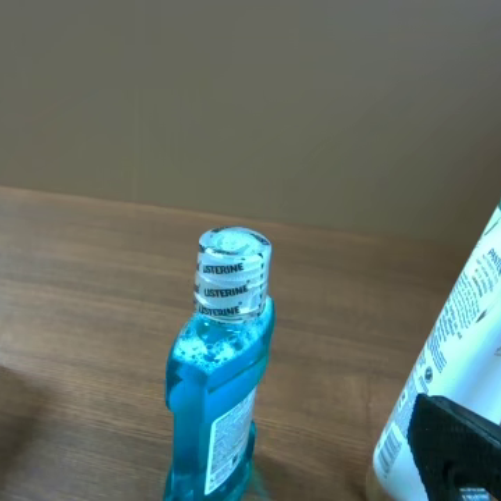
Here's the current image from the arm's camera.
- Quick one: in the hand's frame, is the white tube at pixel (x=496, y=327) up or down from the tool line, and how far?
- Down by 3.5 cm.
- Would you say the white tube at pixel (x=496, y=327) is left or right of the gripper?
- Right.
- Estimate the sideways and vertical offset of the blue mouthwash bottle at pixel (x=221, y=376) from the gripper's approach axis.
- Right by 0.6 cm; down by 5.5 cm.
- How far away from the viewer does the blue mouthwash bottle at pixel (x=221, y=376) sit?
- 18.8 cm.
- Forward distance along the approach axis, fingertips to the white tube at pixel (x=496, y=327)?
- 8.3 cm.
